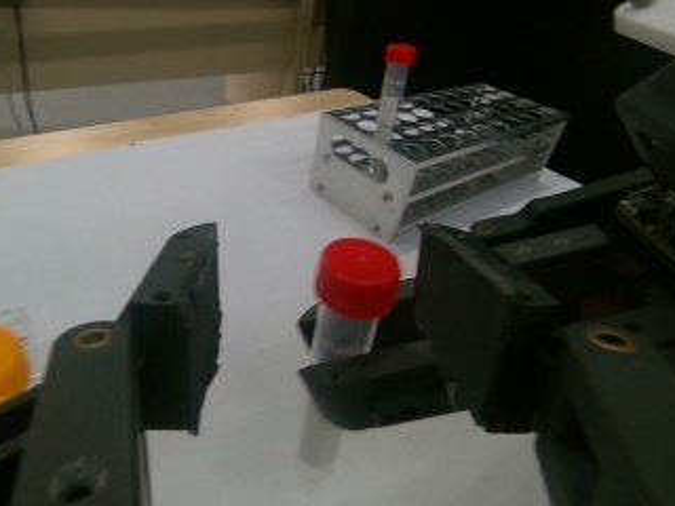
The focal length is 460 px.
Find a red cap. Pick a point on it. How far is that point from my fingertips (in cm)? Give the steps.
Where the fingertips would meet: at (312, 261), depth ≈ 11.2 cm
Red cap: at (357, 281), depth ≈ 11.2 cm
Ahead = object depth - fingertip depth = 11.2 - 11.2 = 0.0 cm
Right of the fingertips ≈ 1.1 cm
Down from the fingertips ≈ 0.5 cm
Straight-line distance = √(ahead² + right² + down²) = √(0.0² + 1.1² + 0.5²) = 1.2 cm
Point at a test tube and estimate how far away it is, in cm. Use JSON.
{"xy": [401, 55], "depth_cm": 34.3}
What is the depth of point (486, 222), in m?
0.158
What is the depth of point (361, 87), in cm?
149.8
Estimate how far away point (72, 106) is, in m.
2.184
